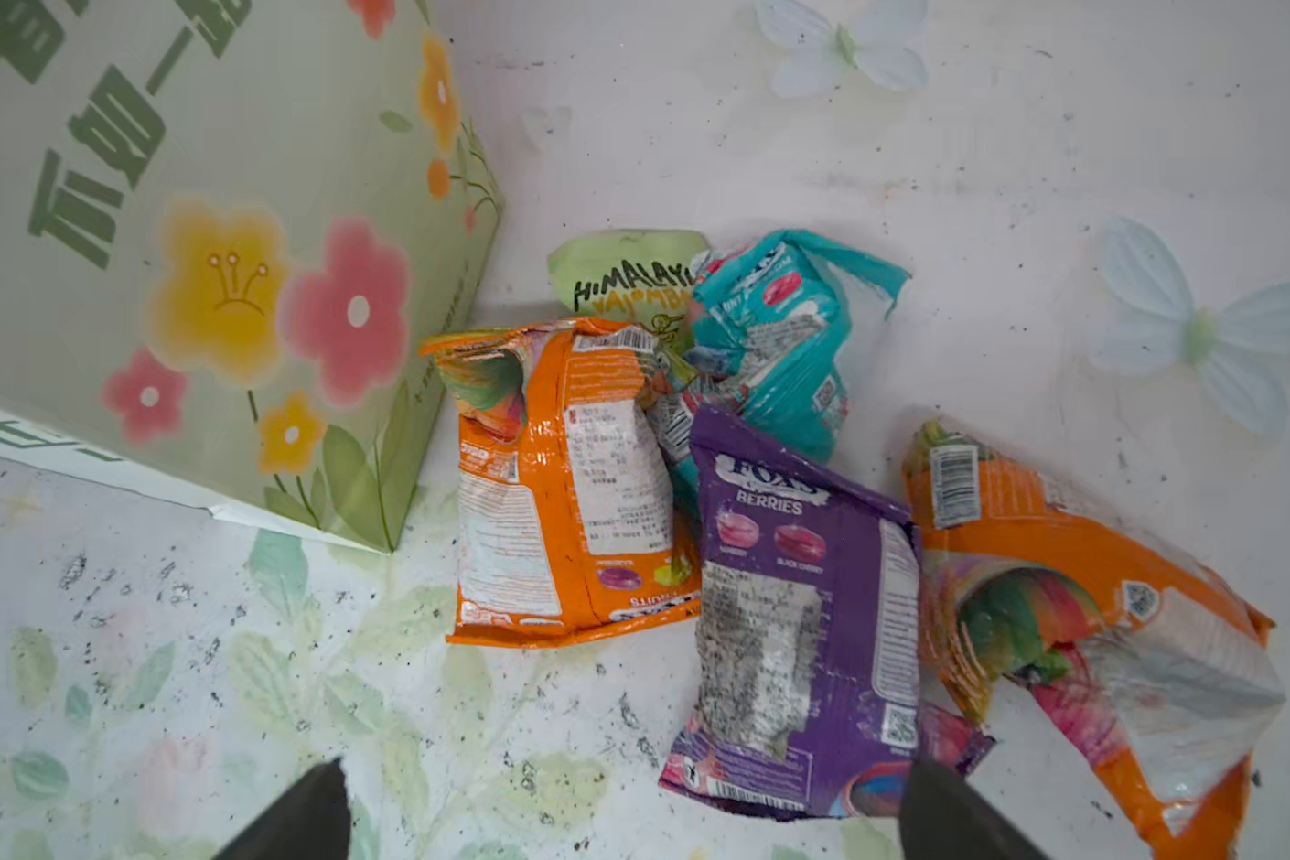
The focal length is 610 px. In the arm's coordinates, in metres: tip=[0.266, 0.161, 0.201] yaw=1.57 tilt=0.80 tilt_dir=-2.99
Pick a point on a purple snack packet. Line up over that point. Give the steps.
Purple snack packet: pixel (799, 739)
Going straight down, the gripper lands at: (686, 708)
Gap right in the image ~ 0.042 m
Gap up in the image ~ -0.005 m
Image right, in the arm's axes = (cos(yaw), sin(yaw)) = (cos(1.57), sin(1.57)) = (0.001, 1.000)
Image up, in the arm's axes = (-sin(yaw), cos(yaw)) = (-1.000, 0.001)
Move = gap right * image right + gap up * image up = 0.042 * (0.001, 1.000) + (-0.005) * (-1.000, 0.001) = (0.005, 0.042) m
Goal = tip + move = (0.266, 0.161) + (0.005, 0.042) = (0.271, 0.203) m
Length of the move = sqrt(0.005**2 + 0.042**2) = 0.042 m
Already lined up (within 0.02 m)? 0.042 >= 0.02, so no
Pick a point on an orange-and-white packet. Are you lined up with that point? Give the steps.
Orange-and-white packet: pixel (579, 548)
Going straight down, the gripper lands at: (686, 708)
Gap right in the image ~ -0.039 m
Gap up in the image ~ 0.060 m
Image right, in the arm's axes = (cos(yaw), sin(yaw)) = (cos(1.57), sin(1.57)) = (0.001, 1.000)
Image up, in the arm's axes = (-sin(yaw), cos(yaw)) = (-1.000, 0.001)
Move = gap right * image right + gap up * image up = -0.039 * (0.001, 1.000) + 0.060 * (-1.000, 0.001) = (-0.060, -0.039) m
Goal = tip + move = (0.266, 0.161) + (-0.060, -0.039) = (0.206, 0.122) m
Length of the move = sqrt((-0.060)**2 + (-0.039)**2) = 0.072 m
Lined up (within 0.02 m)? 0.072 >= 0.02, so no
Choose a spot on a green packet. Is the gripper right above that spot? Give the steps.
Green packet: pixel (621, 274)
Going straight down, the gripper lands at: (686, 708)
Gap right in the image ~ -0.025 m
Gap up in the image ~ 0.196 m
Image right, in the arm's axes = (cos(yaw), sin(yaw)) = (cos(1.57), sin(1.57)) = (0.001, 1.000)
Image up, in the arm's axes = (-sin(yaw), cos(yaw)) = (-1.000, 0.001)
Move = gap right * image right + gap up * image up = -0.025 * (0.001, 1.000) + 0.196 * (-1.000, 0.001) = (-0.196, -0.025) m
Goal = tip + move = (0.266, 0.161) + (-0.196, -0.025) = (0.070, 0.136) m
Length of the move = sqrt((-0.196)**2 + (-0.025)**2) = 0.198 m
Lined up (within 0.02 m)? 0.198 >= 0.02, so no
